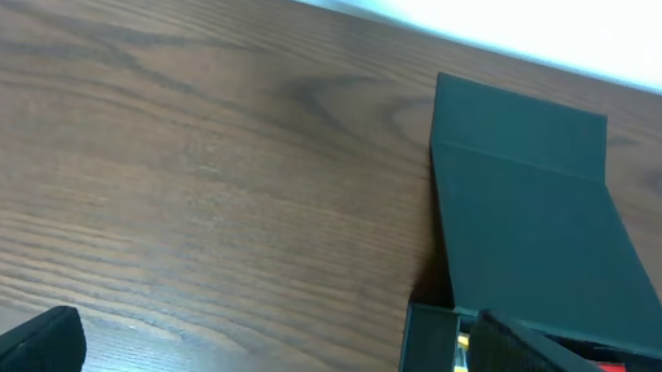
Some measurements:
Operator: How far away does the lid near (544, 263) sit from the point where this was shot?
A) 14.4 inches
B) 25.5 inches
Robot: A
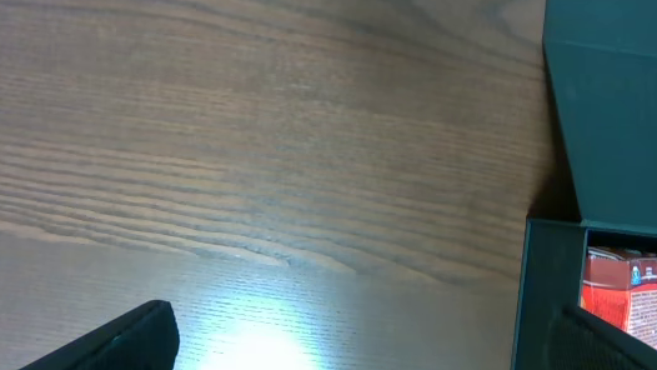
Operator: How far away does the lid near (653, 95) sit from the point where this was shot?
A) 9.2 inches
B) 14.0 inches
Robot: B
